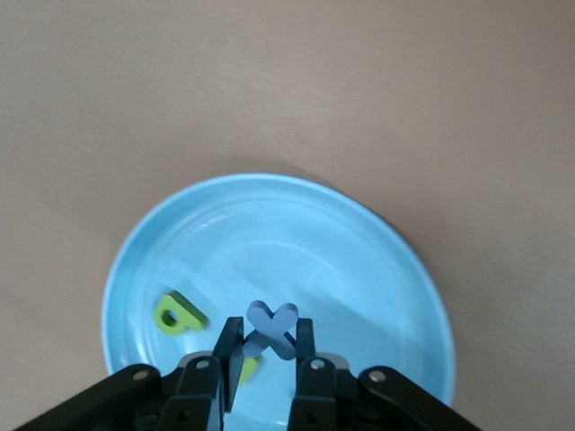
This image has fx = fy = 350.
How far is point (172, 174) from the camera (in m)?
0.217
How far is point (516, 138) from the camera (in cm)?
17.5
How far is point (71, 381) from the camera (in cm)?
25.6
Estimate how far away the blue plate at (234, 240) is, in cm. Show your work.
Real size ≈ 18.0 cm
Edges: (113, 266), (438, 296)
Size in the image = √((438 − 113)² + (296 − 266)²) = 326 px
Distance = focal length × real size / size in the image = 350 × 18.0 / 326 = 19.3 cm
